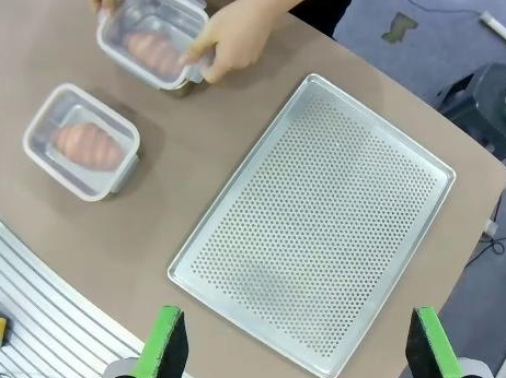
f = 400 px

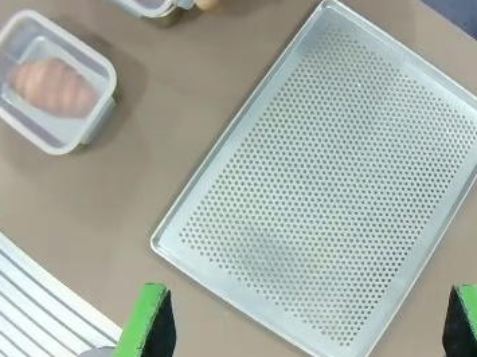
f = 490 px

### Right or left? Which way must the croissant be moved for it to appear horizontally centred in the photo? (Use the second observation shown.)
right

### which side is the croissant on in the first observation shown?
left

